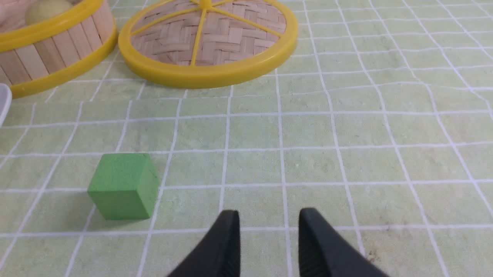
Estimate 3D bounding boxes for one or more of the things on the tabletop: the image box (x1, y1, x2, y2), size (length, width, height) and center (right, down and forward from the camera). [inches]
- green cube: [88, 153, 159, 220]; [1.4, 1.3, 1.4]; [-3.4, 1.5, 10.1] in

